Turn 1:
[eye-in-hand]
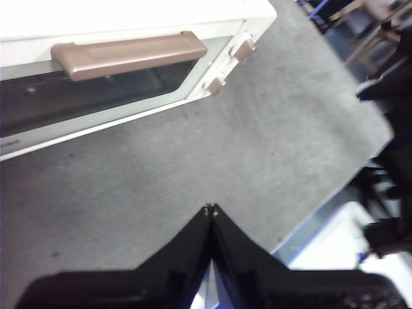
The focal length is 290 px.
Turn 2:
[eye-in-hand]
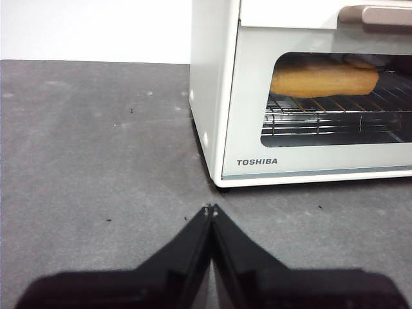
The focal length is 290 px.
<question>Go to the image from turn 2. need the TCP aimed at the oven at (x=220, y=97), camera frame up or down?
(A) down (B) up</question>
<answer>(B)</answer>
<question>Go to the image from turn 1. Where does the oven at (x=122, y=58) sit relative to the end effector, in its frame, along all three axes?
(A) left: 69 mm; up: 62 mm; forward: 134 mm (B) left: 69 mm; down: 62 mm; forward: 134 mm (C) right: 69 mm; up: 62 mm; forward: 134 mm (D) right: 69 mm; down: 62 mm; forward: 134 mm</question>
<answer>(A)</answer>
